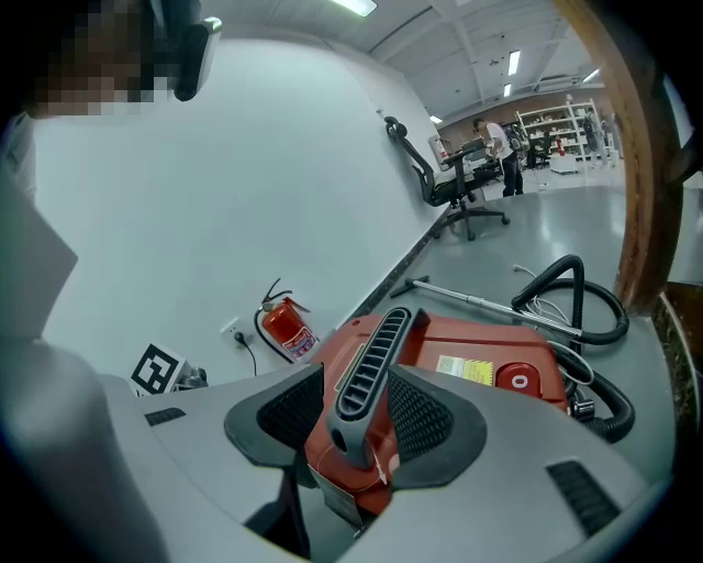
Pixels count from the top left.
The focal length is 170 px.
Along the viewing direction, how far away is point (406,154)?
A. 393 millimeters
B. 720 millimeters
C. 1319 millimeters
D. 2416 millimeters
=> C.
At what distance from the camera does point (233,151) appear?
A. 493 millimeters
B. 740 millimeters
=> A.
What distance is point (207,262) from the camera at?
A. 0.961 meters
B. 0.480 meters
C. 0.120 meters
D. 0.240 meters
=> B.
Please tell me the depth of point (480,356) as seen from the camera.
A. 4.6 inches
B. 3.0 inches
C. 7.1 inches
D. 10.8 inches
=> A.
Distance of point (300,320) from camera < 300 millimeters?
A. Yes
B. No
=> B.
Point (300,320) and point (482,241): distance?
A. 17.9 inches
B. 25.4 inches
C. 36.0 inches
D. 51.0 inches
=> D.
